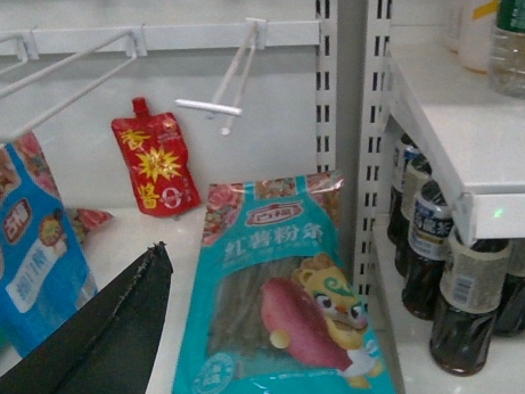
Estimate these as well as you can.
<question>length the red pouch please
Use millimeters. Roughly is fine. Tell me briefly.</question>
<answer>Tip to tip, the red pouch measures about 176 millimeters.</answer>
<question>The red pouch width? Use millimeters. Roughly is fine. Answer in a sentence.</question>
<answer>The real width of the red pouch is roughly 89 millimeters.</answer>
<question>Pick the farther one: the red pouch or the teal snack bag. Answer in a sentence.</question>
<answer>Measured from the camera, the farther of the red pouch and the teal snack bag is the red pouch.</answer>
